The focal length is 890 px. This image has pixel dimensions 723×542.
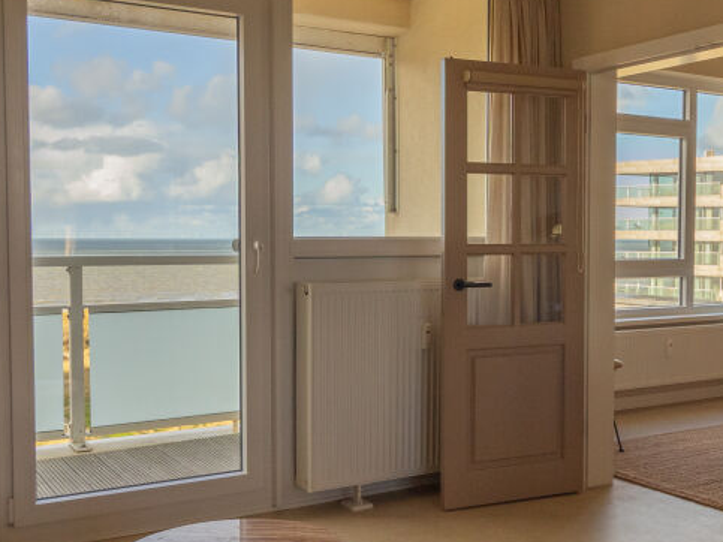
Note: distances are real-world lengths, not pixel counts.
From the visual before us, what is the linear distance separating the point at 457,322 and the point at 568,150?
102cm

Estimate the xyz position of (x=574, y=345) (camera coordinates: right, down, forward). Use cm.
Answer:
(101, 36, 434)

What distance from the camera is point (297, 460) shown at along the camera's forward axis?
3952mm

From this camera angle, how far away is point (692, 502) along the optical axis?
165 inches

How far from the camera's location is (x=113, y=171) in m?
3.58

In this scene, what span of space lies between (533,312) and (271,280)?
1.29m

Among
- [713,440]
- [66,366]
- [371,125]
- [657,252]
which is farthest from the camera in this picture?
[657,252]

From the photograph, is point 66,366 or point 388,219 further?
point 388,219

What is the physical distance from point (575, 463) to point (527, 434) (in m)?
0.32

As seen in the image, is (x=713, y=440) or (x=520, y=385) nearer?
(x=520, y=385)

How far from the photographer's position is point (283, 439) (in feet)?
12.8

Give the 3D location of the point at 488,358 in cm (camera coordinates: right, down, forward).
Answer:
(57, 41, 411)

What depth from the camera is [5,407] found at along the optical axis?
10.8 ft

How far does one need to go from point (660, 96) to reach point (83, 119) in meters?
4.55

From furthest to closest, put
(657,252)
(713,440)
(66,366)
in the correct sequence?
(657,252) → (713,440) → (66,366)

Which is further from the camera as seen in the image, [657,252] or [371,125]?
[657,252]

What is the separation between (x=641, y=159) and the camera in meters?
6.56

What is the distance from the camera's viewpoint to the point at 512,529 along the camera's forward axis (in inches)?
149

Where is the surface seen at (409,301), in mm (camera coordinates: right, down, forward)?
(213, 146, 4149)

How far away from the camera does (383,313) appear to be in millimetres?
4051

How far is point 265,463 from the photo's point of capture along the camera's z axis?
3878 millimetres

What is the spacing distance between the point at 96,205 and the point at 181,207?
0.35 meters

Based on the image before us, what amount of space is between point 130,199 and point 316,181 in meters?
0.87
